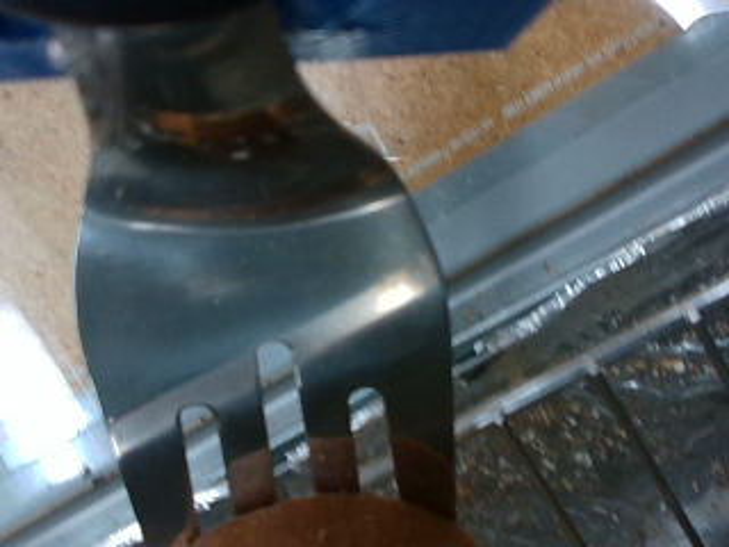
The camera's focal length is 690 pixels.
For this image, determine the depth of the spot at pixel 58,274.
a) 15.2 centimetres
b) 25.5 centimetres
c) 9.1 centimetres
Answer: b) 25.5 centimetres
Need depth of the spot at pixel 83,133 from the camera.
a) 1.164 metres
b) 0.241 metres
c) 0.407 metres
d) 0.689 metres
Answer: b) 0.241 metres
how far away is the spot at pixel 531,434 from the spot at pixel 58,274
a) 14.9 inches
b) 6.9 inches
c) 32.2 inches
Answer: b) 6.9 inches
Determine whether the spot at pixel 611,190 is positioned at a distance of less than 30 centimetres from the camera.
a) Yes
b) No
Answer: a) Yes
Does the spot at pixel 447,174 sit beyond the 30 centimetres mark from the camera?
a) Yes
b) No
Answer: b) No
